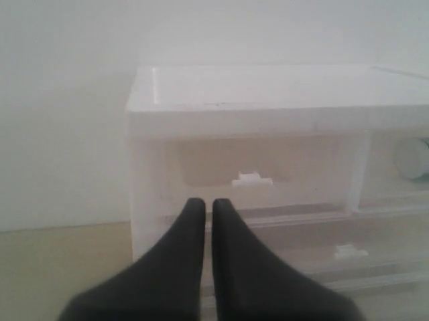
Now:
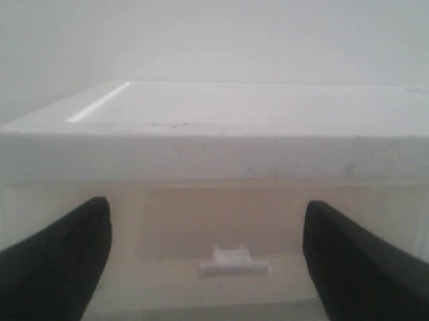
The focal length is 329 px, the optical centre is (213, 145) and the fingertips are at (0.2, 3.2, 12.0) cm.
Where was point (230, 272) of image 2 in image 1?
[249, 186]
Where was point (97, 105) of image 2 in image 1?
[155, 89]
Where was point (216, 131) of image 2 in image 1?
[242, 106]
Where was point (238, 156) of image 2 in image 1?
[255, 119]
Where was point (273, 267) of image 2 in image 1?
[273, 182]
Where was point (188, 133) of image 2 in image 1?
[227, 108]
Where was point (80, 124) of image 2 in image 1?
[165, 104]
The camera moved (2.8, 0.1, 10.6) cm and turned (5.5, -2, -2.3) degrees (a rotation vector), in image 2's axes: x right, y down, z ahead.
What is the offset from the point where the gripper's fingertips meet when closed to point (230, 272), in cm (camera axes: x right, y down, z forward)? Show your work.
In image 1: (249, 186)
Lens distortion: small
Corrected for the turn = (249, 186) rotated by (-5.5, 2, 2.3) degrees = (259, 221)
Shift in y = 221 - 272 = -51 px
Pixels from centre = 221 - 145 = 76 px
Depth = (focal length * move down - pixels from centre * move ahead) / shift = (329 * 0.1 - 76 * 10.6) / (-51) = (32.9 - 805.6) / (-51) = -772.7 / (-51) = 15.2 cm
Right of the camera = (x - centre x) * depth / focal length = (230 - 213) * 15.2 / 329 = 0.8 cm
Down from the camera = (y - centre y) * depth / focal length = (272 - 145) * 15.2 / 329 = 5.9 cm
From the fingertips = (right, down, depth) - fingertips = (0.8, 5.9, 15.2) - (0.2, 3.2, 12.0) = (0.6, 2.7, 3.2) cm
Between the fingers? no
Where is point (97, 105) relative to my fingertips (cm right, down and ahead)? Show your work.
In image 1: (155, 89)
Lens distortion: small
Corrected for the turn = (155, 89) rotated by (-5.5, 2, 2.3) degrees = (169, 119)
Shift in x = 169 - 97 = 72 px
Pixels from centre = 169 - 213 = -44 px
Depth = (focal length * move right - pixels from centre * move ahead) / shift = (329 * 2.8 - (-44) * 10.6) / 72 = (921.2 - (-466.4)) / 72 = 1387.6 / 72 = 19.3 cm
Right of the camera = (x - centre x) * depth / focal length = (97 - 213) * 19.3 / 329 = -6.8 cm
Down from the camera = (y - centre y) * depth / focal length = (105 - 145) * 19.3 / 329 = -2.3 cm
From the fingertips = (right, down, depth) - fingertips = (-6.8, -2.3, 19.3) - (0.2, 3.2, 12.0) = (-7.0, -5.5, 7.3) cm
Between the fingers? no
